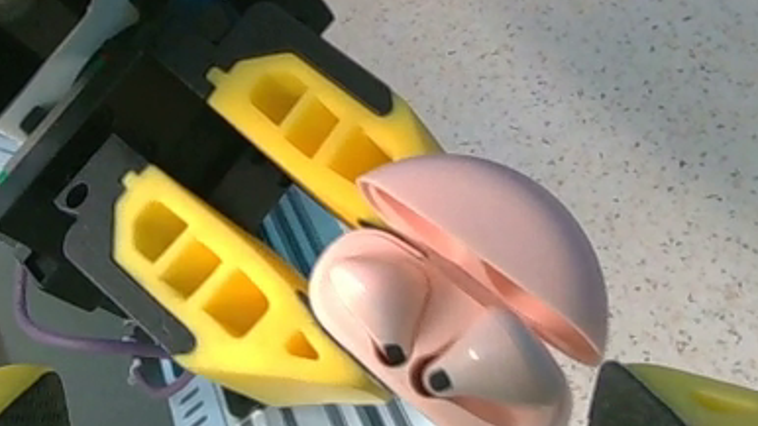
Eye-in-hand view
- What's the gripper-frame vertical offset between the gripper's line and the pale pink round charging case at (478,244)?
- Estimate: 4 millimetres up.
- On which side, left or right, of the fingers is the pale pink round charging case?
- From what I can see, right.
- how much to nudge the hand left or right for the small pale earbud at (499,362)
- Approximately 26 millimetres right.
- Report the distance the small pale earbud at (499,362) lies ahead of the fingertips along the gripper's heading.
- Looks like 19 millimetres.
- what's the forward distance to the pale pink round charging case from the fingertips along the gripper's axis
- About 27 millimetres along the axis.
